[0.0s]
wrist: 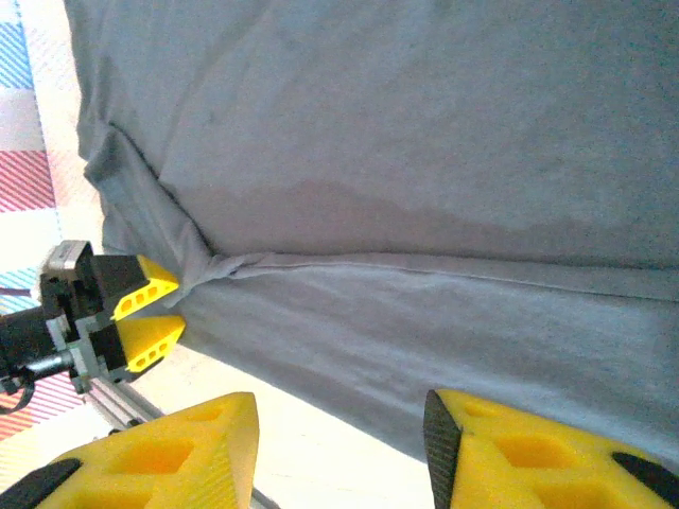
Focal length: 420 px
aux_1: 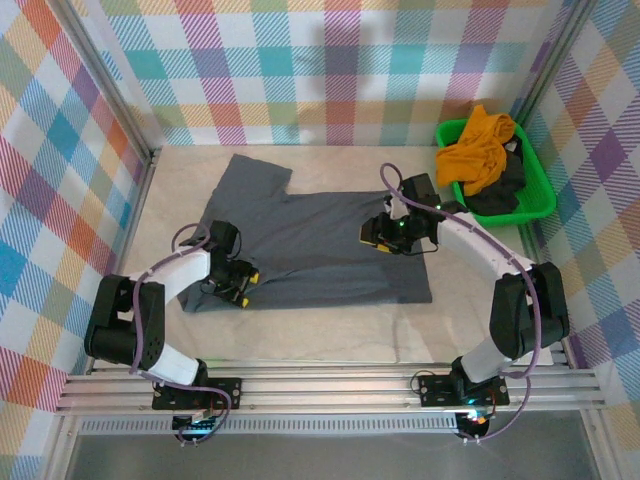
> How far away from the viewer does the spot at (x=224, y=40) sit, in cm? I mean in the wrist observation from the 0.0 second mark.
~28.5 cm
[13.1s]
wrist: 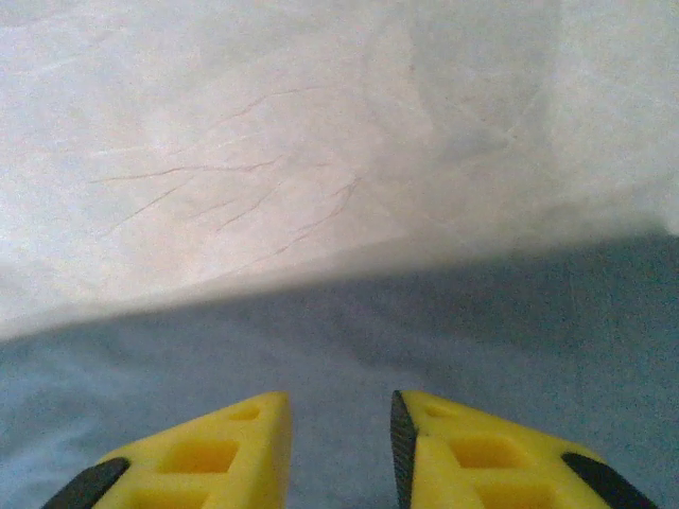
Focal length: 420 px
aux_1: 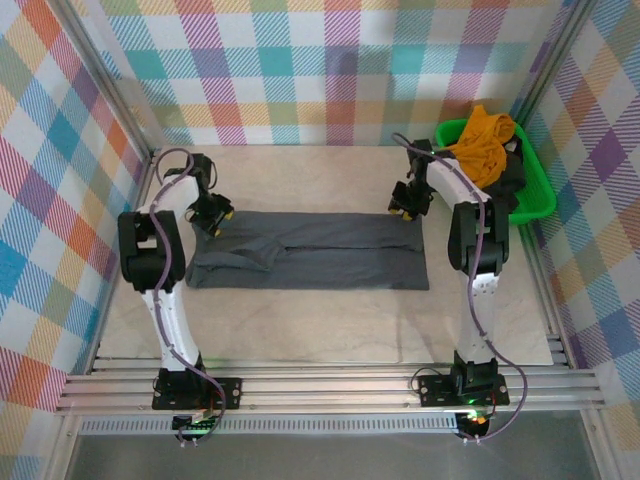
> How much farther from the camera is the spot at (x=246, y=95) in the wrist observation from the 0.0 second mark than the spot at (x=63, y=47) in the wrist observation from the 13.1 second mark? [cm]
17.0 cm
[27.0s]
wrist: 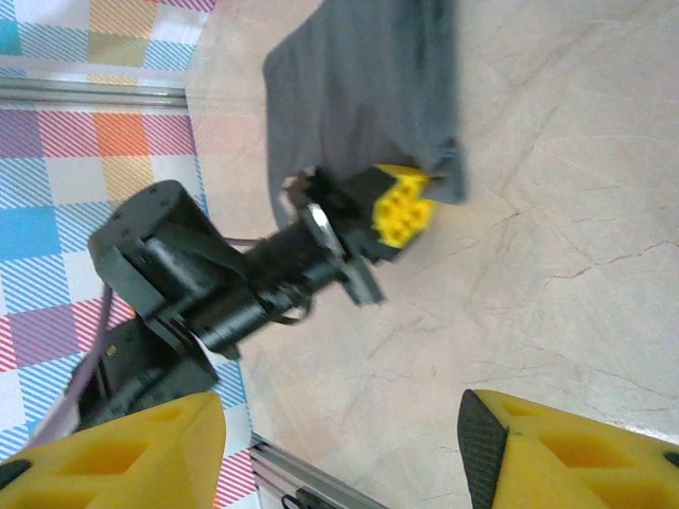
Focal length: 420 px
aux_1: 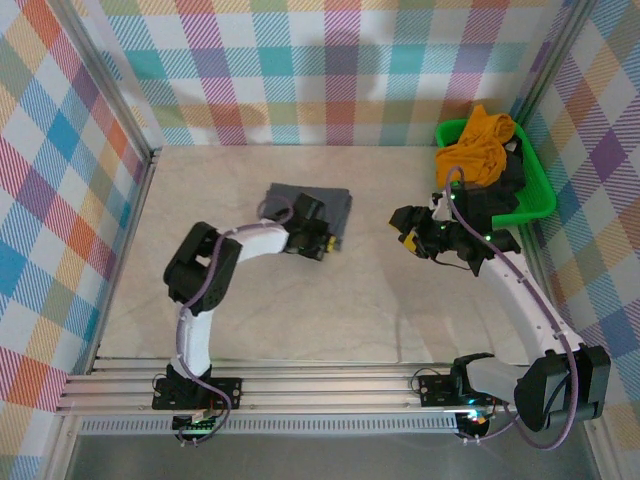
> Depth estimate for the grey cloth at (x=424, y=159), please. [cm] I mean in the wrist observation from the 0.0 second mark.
~20.6 cm
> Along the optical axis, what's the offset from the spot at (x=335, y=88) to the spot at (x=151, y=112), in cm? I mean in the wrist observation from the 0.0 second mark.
~13.7 cm
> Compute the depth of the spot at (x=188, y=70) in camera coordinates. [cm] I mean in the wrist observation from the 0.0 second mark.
~31.9 cm
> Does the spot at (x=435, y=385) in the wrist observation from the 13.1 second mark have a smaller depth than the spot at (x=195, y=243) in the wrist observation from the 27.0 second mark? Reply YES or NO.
YES
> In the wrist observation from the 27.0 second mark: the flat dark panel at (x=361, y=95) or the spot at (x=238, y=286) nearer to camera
The spot at (x=238, y=286)
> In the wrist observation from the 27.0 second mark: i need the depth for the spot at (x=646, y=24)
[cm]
~20.3 cm
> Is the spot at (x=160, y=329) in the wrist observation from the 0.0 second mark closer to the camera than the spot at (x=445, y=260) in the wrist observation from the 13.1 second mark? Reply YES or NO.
NO
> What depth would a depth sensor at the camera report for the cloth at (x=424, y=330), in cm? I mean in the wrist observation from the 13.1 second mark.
~11.5 cm
